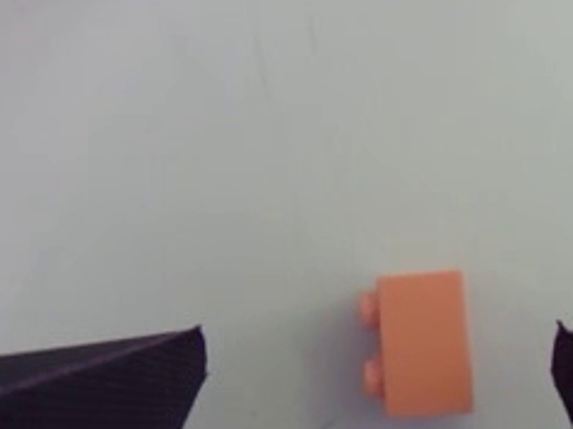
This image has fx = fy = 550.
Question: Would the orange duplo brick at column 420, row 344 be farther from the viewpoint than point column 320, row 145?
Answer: nope

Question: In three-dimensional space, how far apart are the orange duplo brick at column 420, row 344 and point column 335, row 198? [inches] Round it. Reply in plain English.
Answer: The orange duplo brick at column 420, row 344 and point column 335, row 198 sit about 2 inches from each other.

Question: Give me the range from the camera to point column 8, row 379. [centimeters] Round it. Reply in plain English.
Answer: Looking through the camera, point column 8, row 379 is about 6 centimeters away.

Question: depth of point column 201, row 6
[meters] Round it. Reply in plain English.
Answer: From the viewpoint of this photo, point column 201, row 6 is 0.18 meters away.

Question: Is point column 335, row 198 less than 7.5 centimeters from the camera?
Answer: nope

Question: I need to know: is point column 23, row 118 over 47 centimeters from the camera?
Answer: nope

